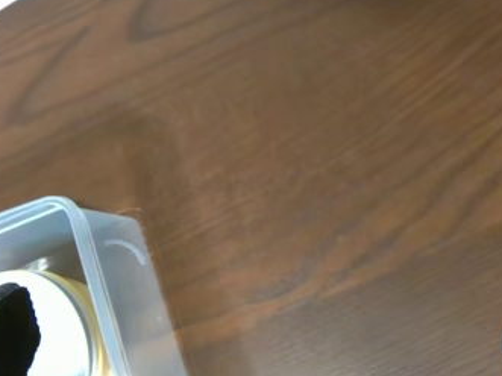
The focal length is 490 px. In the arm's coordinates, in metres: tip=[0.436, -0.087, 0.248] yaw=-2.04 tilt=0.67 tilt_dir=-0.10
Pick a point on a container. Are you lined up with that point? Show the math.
Container: at (53, 237)
Going straight down, the gripper lands at: (367, 269)
Error right in the image ~ -0.223 m
Error up in the image ~ 0.019 m
Image right, in the arm's axes = (cos(yaw), sin(yaw)) = (cos(-2.04), sin(-2.04)) = (-0.452, -0.892)
Image up, in the arm's axes = (-sin(yaw), cos(yaw)) = (0.892, -0.452)
Move = error right * image right + error up * image up = -0.223 * (-0.452, -0.892) + 0.019 * (0.892, -0.452) = (0.118, 0.190) m
New position = tip + move = (0.436, -0.087) + (0.118, 0.190) = (0.554, 0.103) m
Length of the move = sqrt(0.118**2 + 0.190**2) = 0.224 m
Lined up (within 0.02 m)? 0.224 >= 0.02, so no
